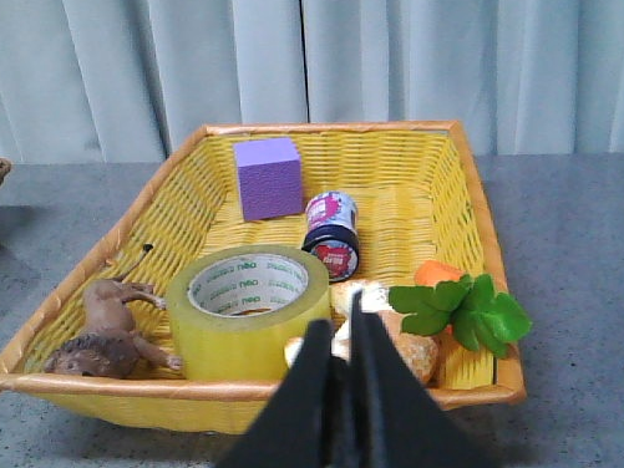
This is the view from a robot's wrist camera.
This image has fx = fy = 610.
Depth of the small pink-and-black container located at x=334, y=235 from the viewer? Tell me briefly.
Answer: Looks like 0.491m.
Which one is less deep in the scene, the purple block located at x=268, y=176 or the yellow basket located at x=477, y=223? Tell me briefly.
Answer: The nearer one is the yellow basket.
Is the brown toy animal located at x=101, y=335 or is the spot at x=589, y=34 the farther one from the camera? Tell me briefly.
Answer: The spot at x=589, y=34 is the more distant one.
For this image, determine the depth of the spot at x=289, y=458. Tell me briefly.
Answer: The spot at x=289, y=458 sits about 0.072m away.
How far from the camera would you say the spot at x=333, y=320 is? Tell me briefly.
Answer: Around 0.422m.
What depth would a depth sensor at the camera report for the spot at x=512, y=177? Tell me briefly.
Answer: Estimated at 0.708m.
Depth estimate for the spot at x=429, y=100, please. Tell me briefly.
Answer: It's roughly 0.746m from the lens.
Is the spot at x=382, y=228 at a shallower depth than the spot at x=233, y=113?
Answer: Yes.
